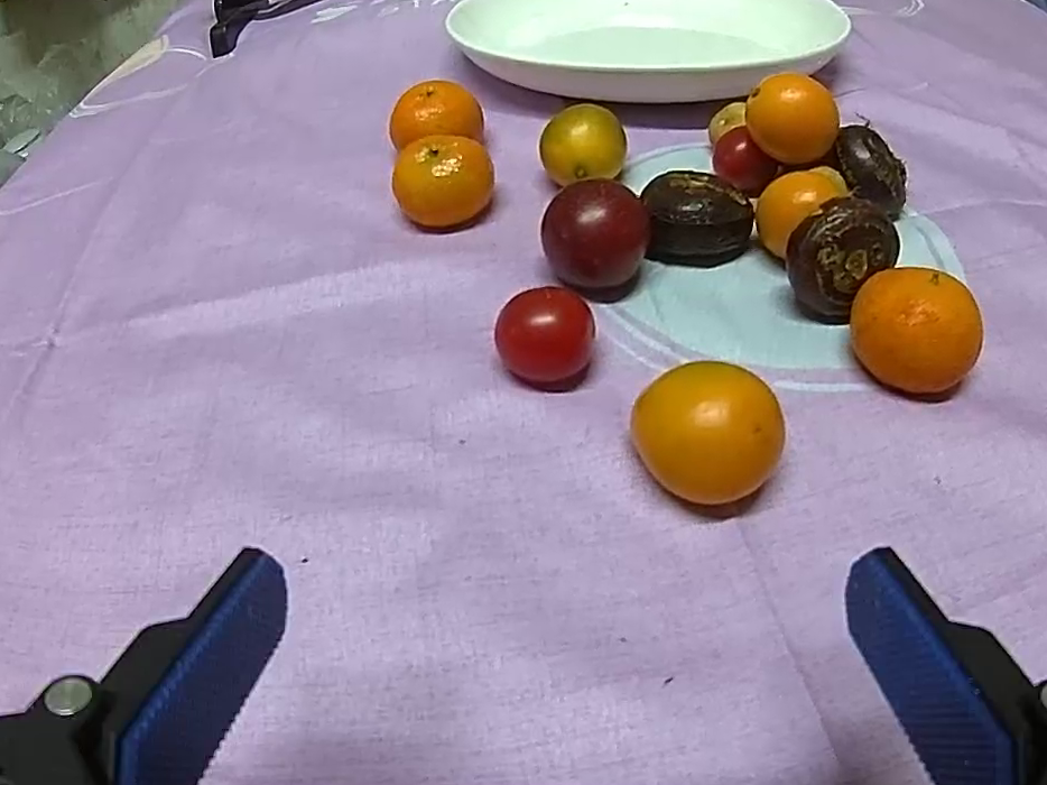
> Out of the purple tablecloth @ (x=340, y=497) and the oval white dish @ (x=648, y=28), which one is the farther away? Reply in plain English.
Of the two, the purple tablecloth @ (x=340, y=497) and the oval white dish @ (x=648, y=28), the farther is the oval white dish.
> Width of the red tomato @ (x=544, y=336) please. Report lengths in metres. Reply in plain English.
A gripper closing on the red tomato @ (x=544, y=336) needs an opening of about 0.031 metres.
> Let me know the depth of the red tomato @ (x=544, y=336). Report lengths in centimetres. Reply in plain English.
The distance from the camera to the red tomato @ (x=544, y=336) is 20.4 centimetres.
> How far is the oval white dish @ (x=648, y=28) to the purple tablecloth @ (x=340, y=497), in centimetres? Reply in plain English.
The oval white dish @ (x=648, y=28) and the purple tablecloth @ (x=340, y=497) are 39.0 centimetres apart.
